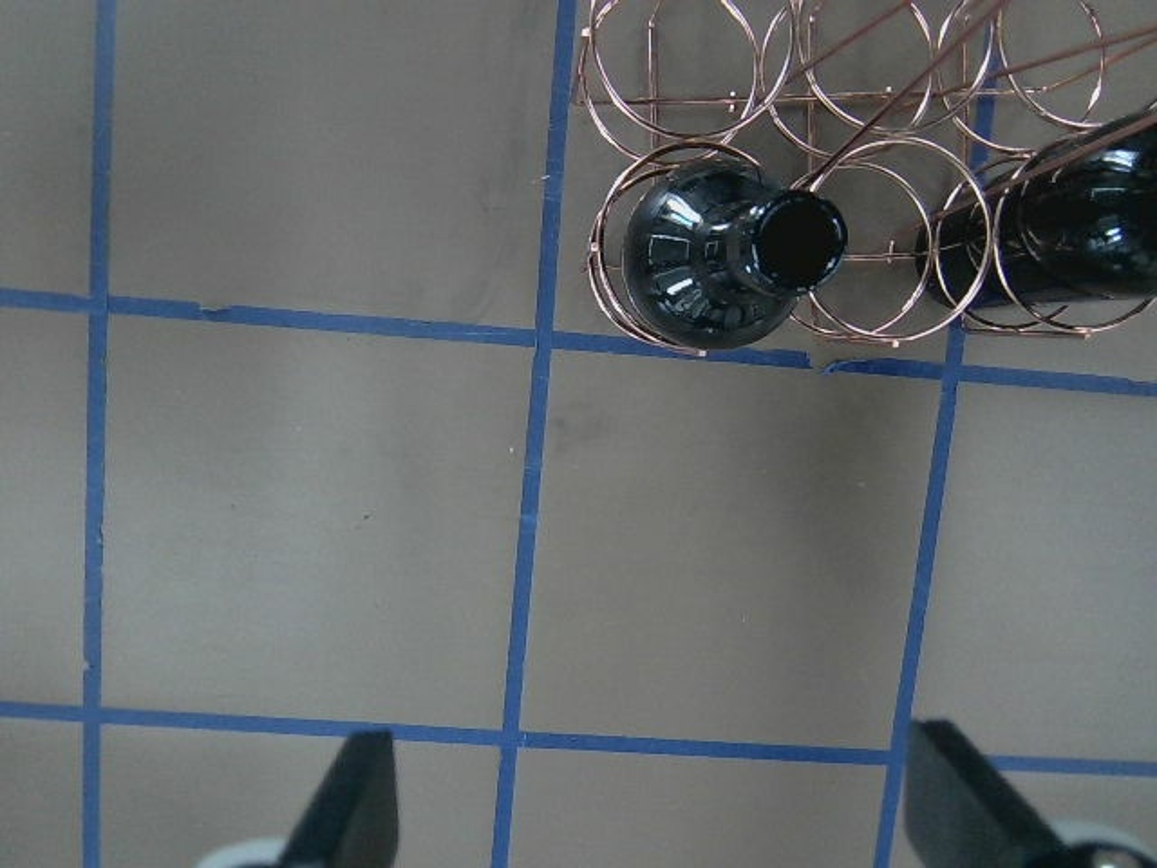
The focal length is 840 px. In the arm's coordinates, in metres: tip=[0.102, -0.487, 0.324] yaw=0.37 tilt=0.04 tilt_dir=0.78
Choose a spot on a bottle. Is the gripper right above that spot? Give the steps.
Bottle: pixel (1078, 225)
Where the gripper would land: (583, 492)
Gap right in the picture ≈ 0.189 m
Gap up in the picture ≈ 0.124 m
Picture right, in the arm's axes = (cos(yaw), sin(yaw)) = (cos(0.37), sin(0.37)) = (0.932, 0.362)
Picture up, in the arm's axes = (-sin(yaw), cos(yaw)) = (-0.362, 0.932)
Move = gap right × picture right + gap up × picture up = 0.189 × (0.932, 0.362) + 0.124 × (-0.362, 0.932) = (0.131, 0.184) m
New position = tip + move = (0.102, -0.487) + (0.131, 0.184) = (0.233, -0.303) m
Length of the move = √(0.131² + 0.184²) = 0.226 m
Lined up (within 0.02 m)? 0.226 ≥ 0.02, so no
